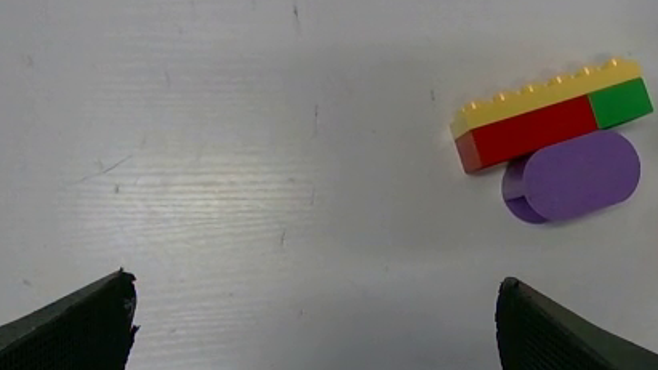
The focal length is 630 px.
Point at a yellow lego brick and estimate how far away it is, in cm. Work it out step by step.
Pixel: (508, 103)
Opposite edges: (452, 124), (637, 62)
Span in the image = √((637 - 452)² + (124 - 62)²) = 195 px
Physical span ≈ 10.0 cm
Depth = focal length × physical span / span in the image = 630 × 10.0 / 195 = 32.3 cm
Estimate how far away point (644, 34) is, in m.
0.355
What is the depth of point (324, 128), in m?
0.337
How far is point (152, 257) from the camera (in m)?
0.326
